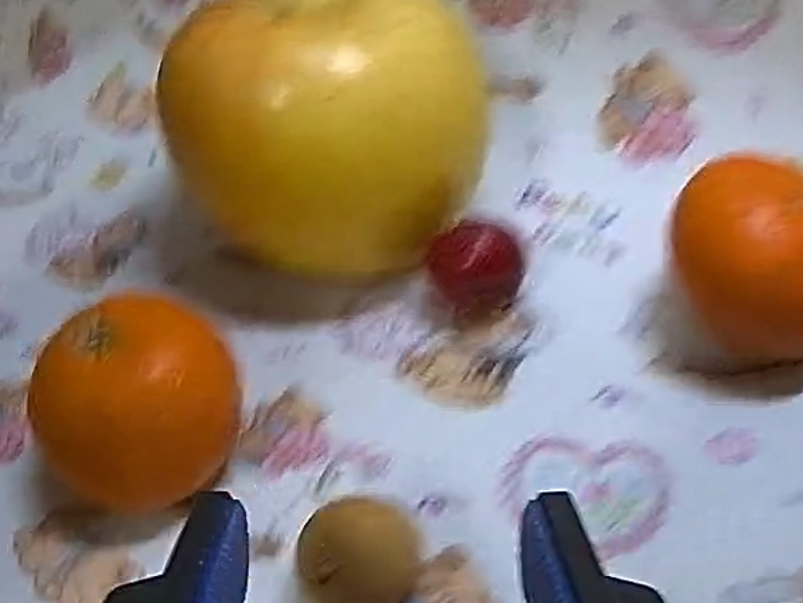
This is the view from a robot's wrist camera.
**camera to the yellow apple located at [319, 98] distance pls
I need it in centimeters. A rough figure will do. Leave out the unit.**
19

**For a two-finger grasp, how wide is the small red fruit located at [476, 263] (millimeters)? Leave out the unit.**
24

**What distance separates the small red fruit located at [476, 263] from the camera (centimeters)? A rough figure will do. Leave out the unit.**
20

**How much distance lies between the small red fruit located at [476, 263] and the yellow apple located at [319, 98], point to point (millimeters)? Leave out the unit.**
55

